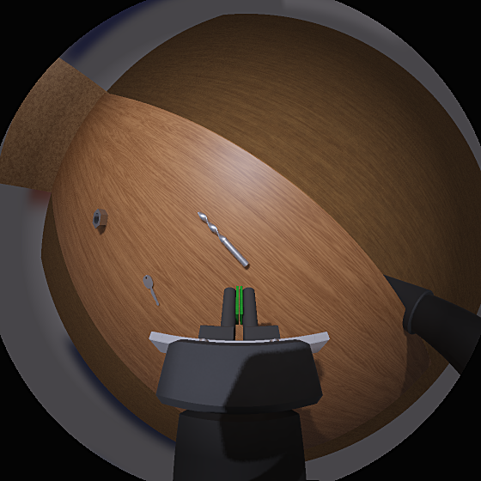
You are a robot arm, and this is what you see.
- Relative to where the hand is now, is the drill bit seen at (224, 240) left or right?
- Easy: left.
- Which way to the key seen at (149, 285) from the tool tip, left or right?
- Easy: left.
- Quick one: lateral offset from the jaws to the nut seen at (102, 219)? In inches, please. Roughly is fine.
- 11 inches to the left, approximately.
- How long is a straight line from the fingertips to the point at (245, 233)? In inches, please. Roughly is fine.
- Something like 4 inches.
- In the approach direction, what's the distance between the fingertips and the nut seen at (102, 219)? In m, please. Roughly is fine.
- 0.15 metres or so.
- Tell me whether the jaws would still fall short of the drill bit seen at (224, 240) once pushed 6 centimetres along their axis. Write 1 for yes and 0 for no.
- 1
